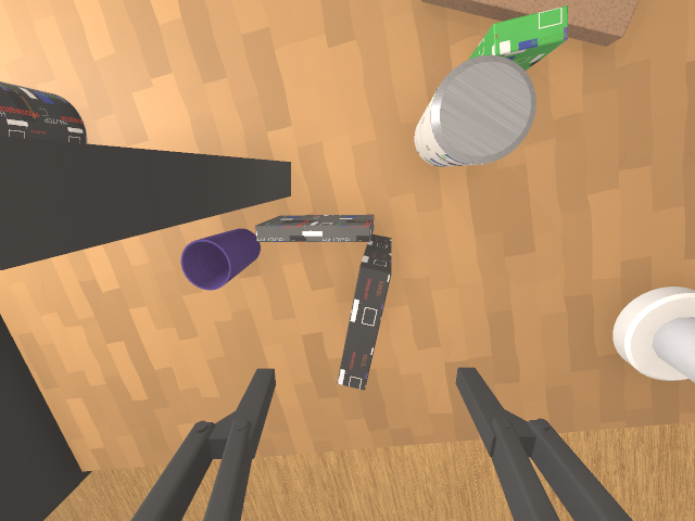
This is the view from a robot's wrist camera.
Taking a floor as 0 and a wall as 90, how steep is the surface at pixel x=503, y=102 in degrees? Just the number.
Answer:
0
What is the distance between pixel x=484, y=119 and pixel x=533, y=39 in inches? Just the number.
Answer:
3.4
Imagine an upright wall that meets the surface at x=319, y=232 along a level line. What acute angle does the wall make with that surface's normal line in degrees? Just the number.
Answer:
0
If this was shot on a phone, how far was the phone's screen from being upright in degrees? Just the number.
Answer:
73
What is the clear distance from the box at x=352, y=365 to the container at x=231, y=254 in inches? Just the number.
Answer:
4.3
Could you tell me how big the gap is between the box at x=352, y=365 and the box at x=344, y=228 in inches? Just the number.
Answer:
0.2
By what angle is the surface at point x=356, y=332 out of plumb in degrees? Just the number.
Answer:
90
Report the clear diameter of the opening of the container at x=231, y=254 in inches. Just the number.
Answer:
1.7
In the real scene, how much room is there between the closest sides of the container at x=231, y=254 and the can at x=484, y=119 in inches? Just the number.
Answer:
7.1
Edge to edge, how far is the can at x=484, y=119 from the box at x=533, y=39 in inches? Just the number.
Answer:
0.7
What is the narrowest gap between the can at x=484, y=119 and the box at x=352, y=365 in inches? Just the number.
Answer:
3.1
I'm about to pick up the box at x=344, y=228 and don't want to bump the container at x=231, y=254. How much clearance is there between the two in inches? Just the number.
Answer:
1.0
